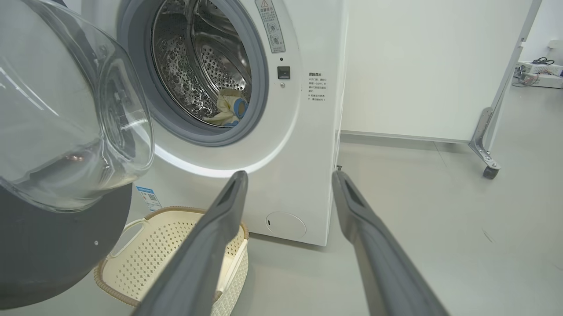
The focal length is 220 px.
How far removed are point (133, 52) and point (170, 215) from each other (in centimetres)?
38.4

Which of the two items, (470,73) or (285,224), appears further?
(470,73)

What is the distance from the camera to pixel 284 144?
16.60 inches

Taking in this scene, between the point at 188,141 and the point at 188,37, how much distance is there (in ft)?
1.560

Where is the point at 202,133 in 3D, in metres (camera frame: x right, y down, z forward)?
(-0.182, -0.096, 0.496)

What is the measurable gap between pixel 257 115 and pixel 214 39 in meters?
0.517

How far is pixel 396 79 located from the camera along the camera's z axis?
2.829 feet

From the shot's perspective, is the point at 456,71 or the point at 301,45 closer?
the point at 301,45

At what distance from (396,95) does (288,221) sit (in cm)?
73.8

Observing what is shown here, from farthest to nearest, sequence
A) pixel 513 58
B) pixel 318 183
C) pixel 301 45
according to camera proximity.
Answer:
pixel 513 58, pixel 318 183, pixel 301 45

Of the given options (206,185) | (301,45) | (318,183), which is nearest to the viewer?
(301,45)

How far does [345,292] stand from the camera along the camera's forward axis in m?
0.502

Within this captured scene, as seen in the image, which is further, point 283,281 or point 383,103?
point 383,103

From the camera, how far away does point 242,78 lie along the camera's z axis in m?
0.725

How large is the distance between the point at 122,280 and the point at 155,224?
0.139 metres

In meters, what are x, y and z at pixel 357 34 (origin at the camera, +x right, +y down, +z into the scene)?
(0.296, -0.544, 0.817)

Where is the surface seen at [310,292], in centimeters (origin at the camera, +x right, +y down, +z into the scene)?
(7.0, 27.9, 50.7)

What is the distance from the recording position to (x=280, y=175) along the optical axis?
46.9cm

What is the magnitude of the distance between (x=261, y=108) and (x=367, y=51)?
677 millimetres

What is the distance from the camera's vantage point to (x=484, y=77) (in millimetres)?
777

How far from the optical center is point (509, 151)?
0.959 metres

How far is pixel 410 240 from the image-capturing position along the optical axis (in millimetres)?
605

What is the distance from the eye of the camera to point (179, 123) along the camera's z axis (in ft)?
1.672
